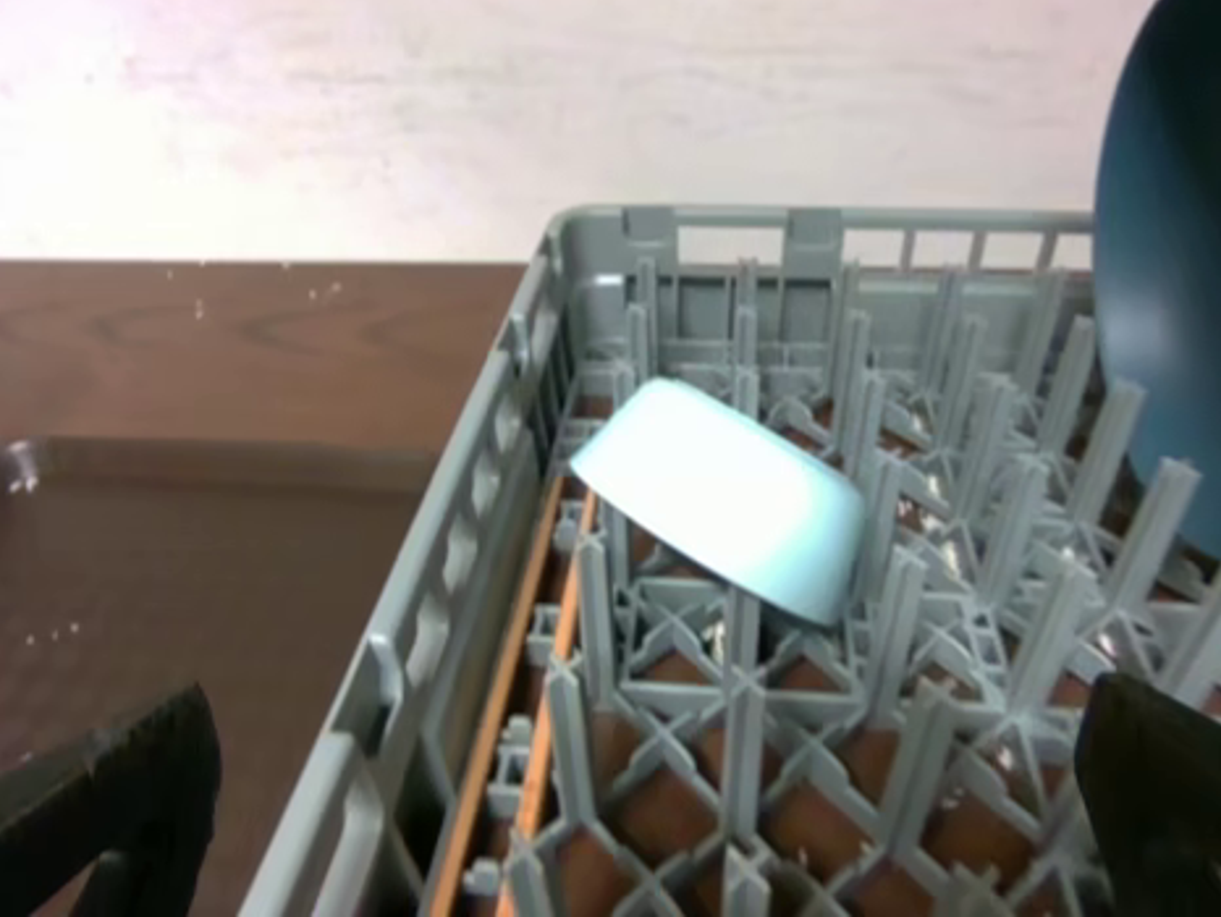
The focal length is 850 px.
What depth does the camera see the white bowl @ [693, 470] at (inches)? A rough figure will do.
11
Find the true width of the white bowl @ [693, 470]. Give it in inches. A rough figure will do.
2
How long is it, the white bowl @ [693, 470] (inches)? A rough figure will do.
4
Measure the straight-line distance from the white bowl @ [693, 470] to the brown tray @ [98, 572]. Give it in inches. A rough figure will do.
12
